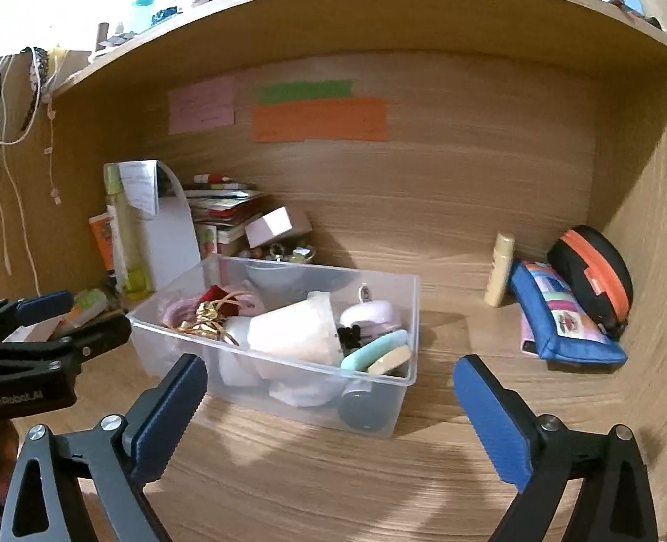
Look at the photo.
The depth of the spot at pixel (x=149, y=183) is 311mm.
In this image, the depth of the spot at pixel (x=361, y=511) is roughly 158mm.
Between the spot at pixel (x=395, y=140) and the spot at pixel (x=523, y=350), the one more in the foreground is the spot at pixel (x=523, y=350).
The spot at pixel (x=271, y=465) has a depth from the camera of 193mm.
